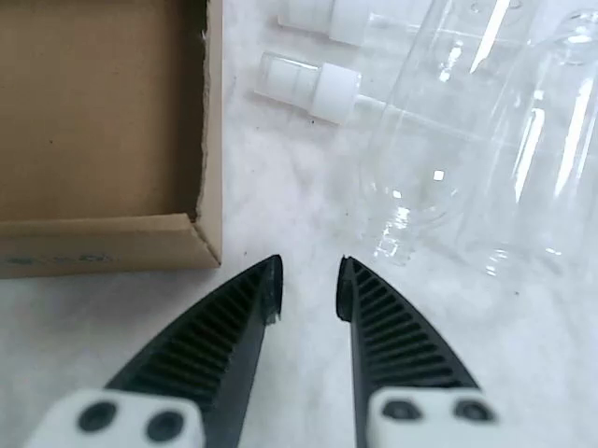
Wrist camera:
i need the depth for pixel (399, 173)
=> 184 millimeters
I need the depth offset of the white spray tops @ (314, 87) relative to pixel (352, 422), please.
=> 27 millimeters
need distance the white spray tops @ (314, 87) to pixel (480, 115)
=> 79 millimeters
